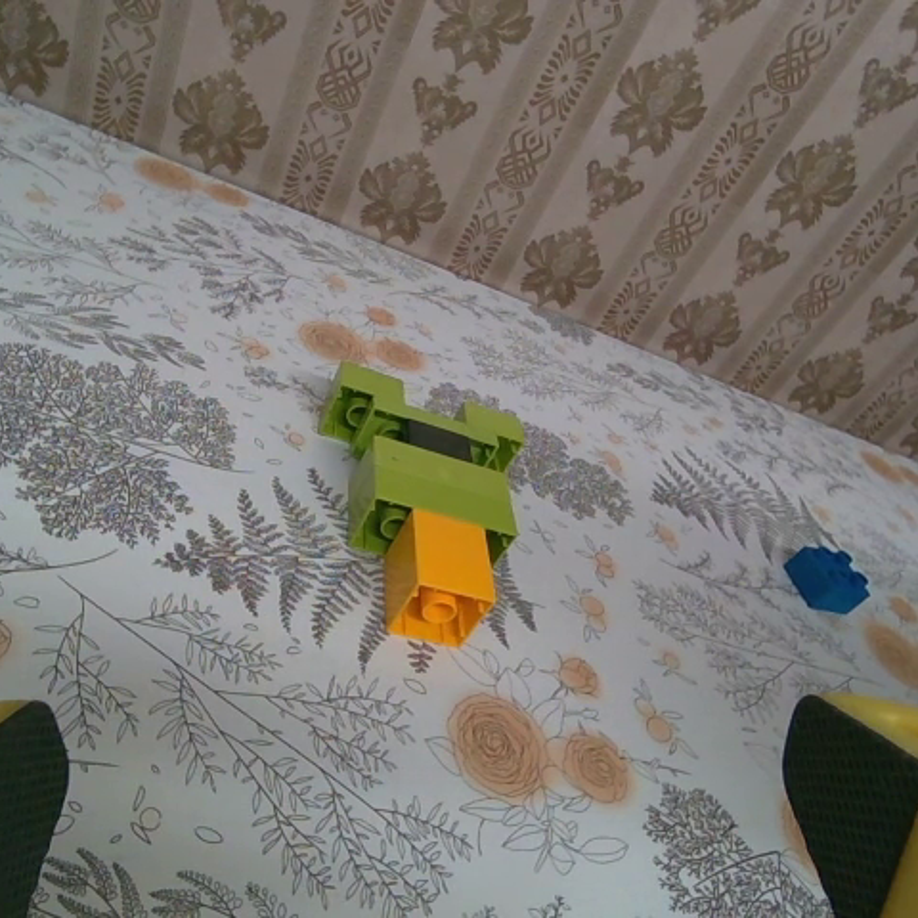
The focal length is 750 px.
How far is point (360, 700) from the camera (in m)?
0.258
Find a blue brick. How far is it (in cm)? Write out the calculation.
Position in the image: (829, 584)
Edge pixels: (805, 548), (850, 610)
Apparent span = √((850 - 805)² + (610 - 548)²) = 77 px
Physical span ≈ 4.2 cm
Distance = focal length × physical span / apparent span = 750 × 4.2 / 77 = 40.9 cm
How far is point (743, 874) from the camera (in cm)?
26.9
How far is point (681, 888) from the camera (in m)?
0.254
